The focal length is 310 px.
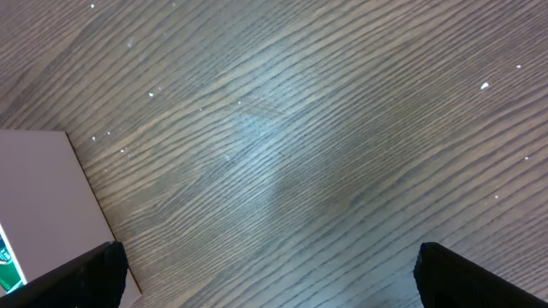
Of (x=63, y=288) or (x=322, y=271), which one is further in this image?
(x=322, y=271)

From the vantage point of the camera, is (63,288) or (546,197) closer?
(63,288)

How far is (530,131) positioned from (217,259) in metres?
0.308

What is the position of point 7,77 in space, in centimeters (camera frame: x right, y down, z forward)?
(-28.4, -8.1, 31.3)

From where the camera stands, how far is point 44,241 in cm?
23.2

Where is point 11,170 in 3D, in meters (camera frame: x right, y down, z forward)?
(-0.208, 0.013, 0.235)

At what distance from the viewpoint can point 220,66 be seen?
29.2 centimetres

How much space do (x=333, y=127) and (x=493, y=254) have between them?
18.2cm

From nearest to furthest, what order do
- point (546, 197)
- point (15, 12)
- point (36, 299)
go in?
point (36, 299)
point (546, 197)
point (15, 12)

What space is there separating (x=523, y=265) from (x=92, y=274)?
340 millimetres

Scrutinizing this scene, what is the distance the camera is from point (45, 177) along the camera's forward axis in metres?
0.262

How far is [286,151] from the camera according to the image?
0.289 meters

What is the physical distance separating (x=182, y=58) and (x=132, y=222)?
172 mm

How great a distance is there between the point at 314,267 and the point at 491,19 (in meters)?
0.275

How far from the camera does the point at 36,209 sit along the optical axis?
239mm

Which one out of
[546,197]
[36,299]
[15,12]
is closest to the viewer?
[36,299]

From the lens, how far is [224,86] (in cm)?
29.2

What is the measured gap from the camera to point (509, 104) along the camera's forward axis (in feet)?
0.887

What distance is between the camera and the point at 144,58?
29.8 centimetres

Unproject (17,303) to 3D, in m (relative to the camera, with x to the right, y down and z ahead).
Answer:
(-0.050, 0.029, 0.058)

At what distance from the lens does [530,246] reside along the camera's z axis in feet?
0.900

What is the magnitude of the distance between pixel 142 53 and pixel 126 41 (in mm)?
21

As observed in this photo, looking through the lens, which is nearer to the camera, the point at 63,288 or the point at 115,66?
the point at 63,288
